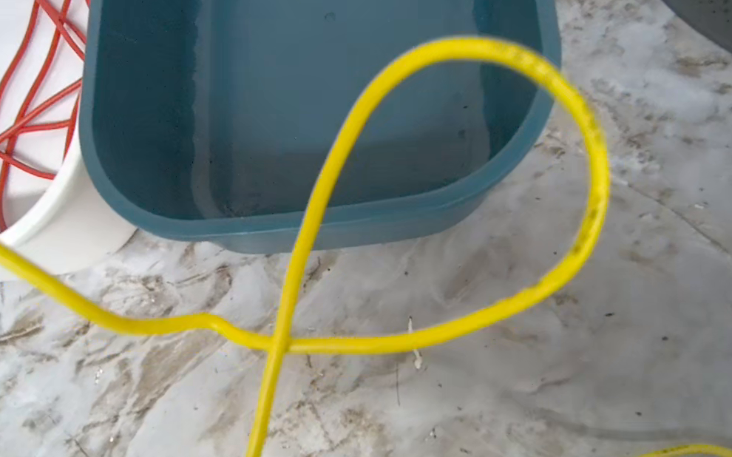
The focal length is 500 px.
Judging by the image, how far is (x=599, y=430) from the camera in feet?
0.598

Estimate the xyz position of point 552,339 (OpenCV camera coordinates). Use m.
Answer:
(0.070, 0.040, 0.193)

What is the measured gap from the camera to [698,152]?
20.5cm

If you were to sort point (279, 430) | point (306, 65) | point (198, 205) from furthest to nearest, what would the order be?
1. point (306, 65)
2. point (198, 205)
3. point (279, 430)

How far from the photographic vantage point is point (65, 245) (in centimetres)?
19.5

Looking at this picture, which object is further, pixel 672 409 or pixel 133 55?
pixel 133 55

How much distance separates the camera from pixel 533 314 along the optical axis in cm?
19.7

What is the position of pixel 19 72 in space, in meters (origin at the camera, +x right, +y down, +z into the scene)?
(-0.198, -0.083, 0.274)

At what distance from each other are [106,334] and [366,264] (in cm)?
12.5

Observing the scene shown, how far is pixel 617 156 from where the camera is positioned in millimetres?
210

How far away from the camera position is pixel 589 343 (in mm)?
191

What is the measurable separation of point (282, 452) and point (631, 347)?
0.138m

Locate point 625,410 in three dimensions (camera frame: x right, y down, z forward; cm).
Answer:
(9.2, 6.1, 18.3)

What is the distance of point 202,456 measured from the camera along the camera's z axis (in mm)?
201

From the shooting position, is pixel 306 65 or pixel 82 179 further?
pixel 306 65

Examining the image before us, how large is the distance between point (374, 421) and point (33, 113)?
228 mm

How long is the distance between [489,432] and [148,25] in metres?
0.211

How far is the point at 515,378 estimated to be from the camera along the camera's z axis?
0.628ft

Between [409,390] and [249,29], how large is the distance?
0.181 meters

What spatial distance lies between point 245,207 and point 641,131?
0.553ft

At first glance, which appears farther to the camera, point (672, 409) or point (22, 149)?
point (22, 149)

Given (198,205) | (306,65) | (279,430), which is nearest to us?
(279,430)

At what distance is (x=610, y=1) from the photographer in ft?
0.755
